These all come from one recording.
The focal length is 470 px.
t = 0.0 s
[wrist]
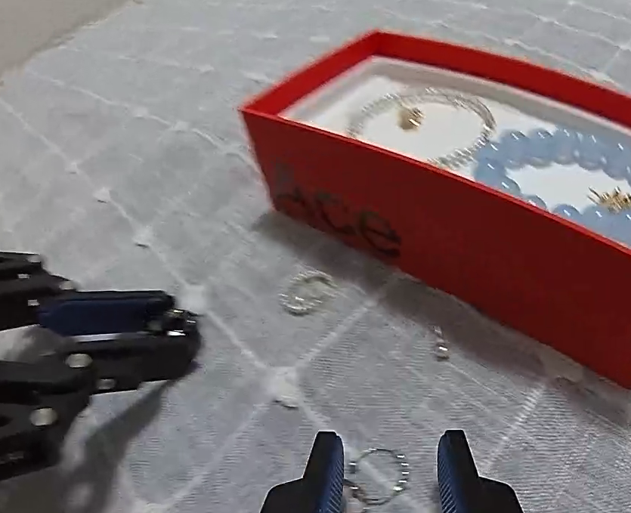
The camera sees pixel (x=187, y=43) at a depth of 0.46 metres.
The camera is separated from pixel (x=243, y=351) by 0.18 metres.
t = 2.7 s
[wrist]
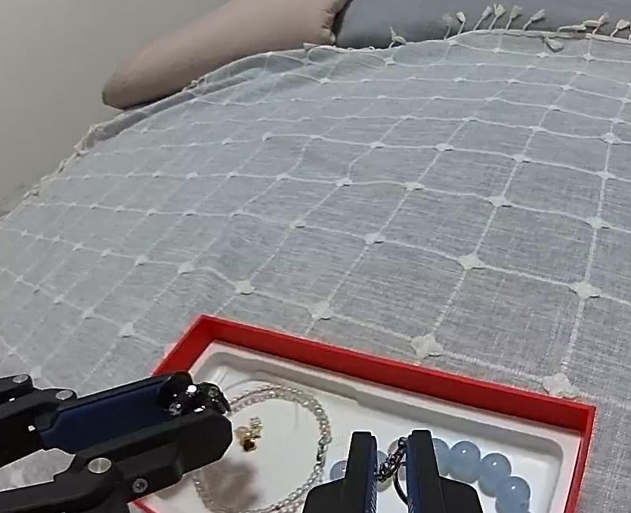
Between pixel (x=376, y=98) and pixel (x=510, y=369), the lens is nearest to pixel (x=510, y=369).
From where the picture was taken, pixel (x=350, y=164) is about 0.42 metres away.
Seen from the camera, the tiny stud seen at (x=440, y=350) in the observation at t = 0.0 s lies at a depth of 0.16 metres.
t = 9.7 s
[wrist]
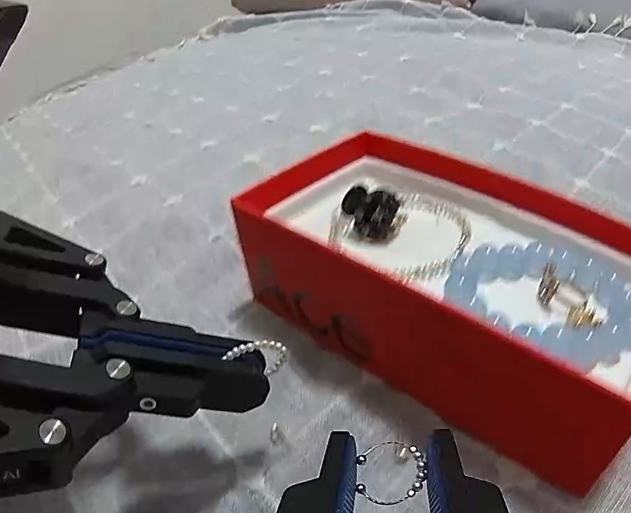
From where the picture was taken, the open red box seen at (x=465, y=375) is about 0.14 metres away.
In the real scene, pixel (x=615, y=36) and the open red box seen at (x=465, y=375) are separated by 0.76 metres, point to point.
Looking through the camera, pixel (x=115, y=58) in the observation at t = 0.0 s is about 0.51 metres away.
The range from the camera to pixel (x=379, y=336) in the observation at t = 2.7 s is 0.25 metres.
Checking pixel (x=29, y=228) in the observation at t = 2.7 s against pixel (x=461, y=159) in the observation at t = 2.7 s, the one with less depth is pixel (x=461, y=159) in the observation at t = 2.7 s.
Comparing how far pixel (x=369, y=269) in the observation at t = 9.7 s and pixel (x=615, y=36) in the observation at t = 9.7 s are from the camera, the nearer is pixel (x=369, y=269) in the observation at t = 9.7 s.
